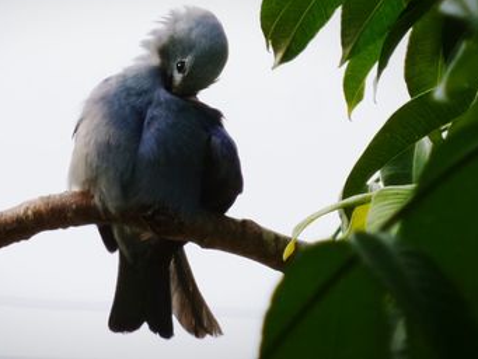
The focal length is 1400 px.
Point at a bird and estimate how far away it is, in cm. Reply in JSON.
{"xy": [159, 166], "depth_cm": 72.9}
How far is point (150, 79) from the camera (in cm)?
76.6
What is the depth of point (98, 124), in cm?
74.2
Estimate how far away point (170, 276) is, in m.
0.764
